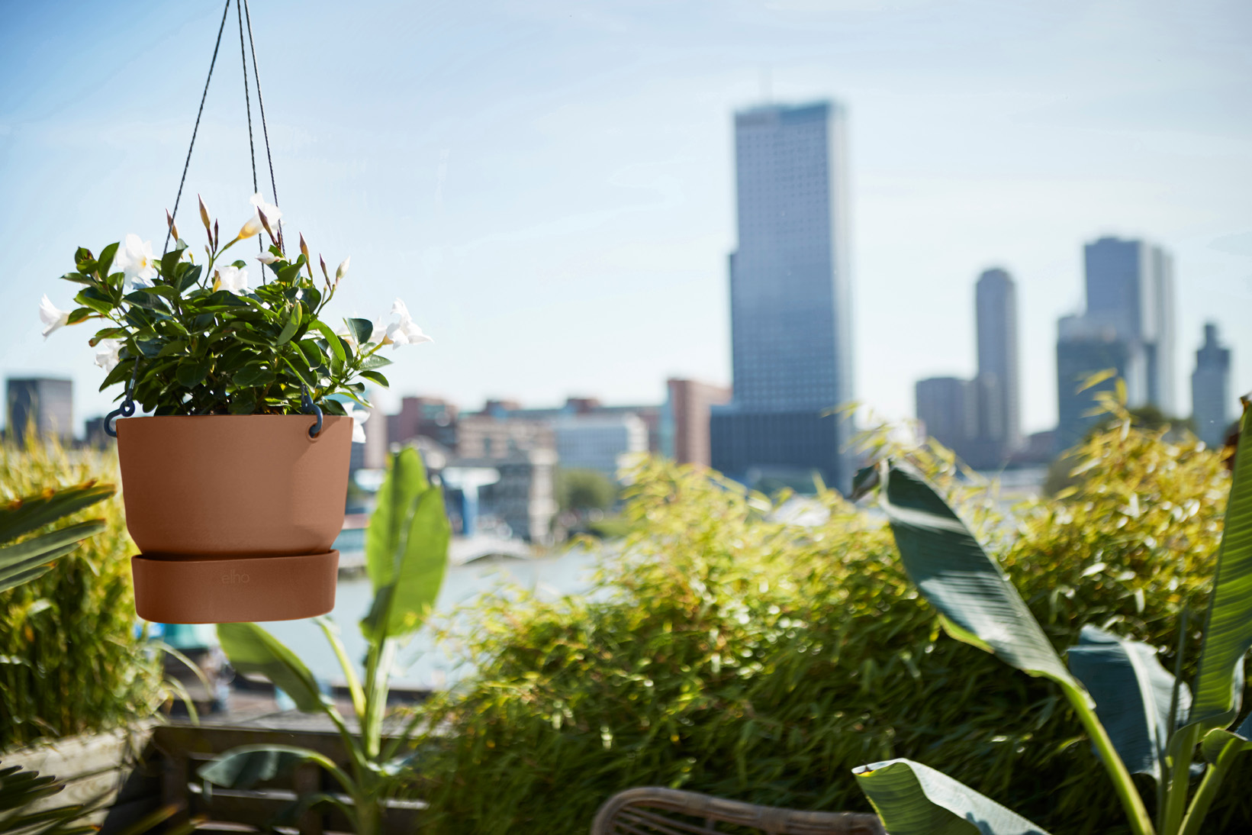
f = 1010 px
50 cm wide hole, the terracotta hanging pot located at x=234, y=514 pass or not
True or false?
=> true
